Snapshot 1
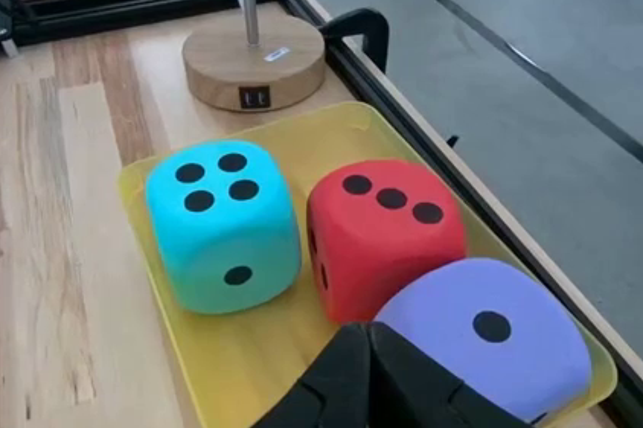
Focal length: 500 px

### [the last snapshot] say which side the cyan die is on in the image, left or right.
Left

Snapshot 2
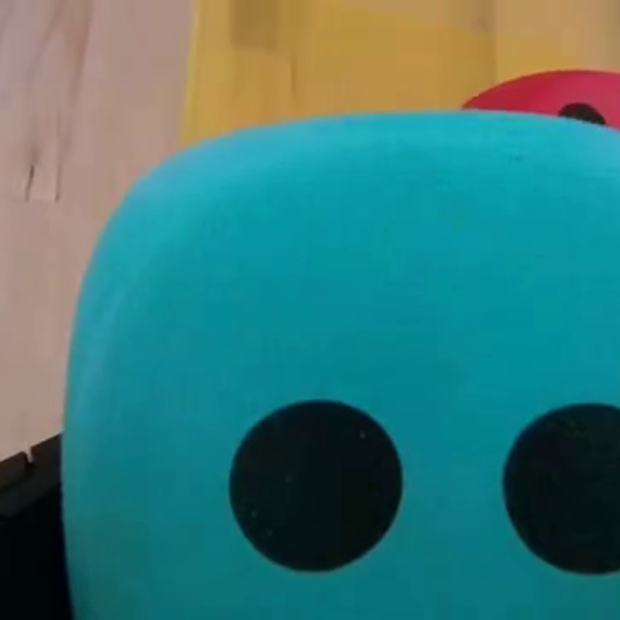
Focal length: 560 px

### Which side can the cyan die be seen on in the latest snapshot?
Right

